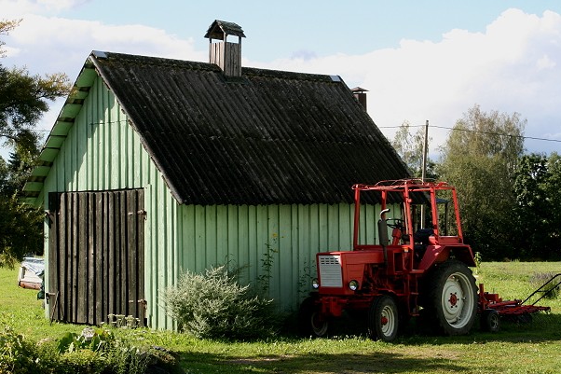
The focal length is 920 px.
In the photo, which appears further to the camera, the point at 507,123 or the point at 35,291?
the point at 507,123

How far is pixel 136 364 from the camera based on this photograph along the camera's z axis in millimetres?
9214

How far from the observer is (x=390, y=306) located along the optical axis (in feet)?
51.5

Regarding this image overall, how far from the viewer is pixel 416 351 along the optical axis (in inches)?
575

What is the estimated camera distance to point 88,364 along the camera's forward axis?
8.75 metres

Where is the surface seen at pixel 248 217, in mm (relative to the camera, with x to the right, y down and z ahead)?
(-619, 592, 17636)

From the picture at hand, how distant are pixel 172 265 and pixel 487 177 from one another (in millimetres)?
43541

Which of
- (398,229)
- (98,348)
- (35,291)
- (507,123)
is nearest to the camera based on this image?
(98,348)

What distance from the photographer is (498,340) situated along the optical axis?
15.8m

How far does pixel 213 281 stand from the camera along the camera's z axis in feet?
52.7

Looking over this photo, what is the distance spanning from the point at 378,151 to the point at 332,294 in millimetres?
5900

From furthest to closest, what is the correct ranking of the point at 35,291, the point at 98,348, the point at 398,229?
1. the point at 35,291
2. the point at 398,229
3. the point at 98,348

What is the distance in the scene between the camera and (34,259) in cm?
3156

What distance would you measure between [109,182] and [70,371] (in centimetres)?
1011

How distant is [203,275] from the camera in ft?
54.9

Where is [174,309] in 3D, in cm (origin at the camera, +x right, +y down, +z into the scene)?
(-187, 216, 1622)

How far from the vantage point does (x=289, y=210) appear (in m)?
18.3

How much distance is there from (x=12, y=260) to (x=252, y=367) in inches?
225

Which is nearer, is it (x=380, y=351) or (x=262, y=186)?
(x=380, y=351)

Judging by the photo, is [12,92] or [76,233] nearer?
[12,92]

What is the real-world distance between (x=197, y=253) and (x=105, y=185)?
287cm

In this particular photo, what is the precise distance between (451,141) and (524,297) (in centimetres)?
4174

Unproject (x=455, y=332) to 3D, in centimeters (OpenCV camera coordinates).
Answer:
(314, 261, 1648)
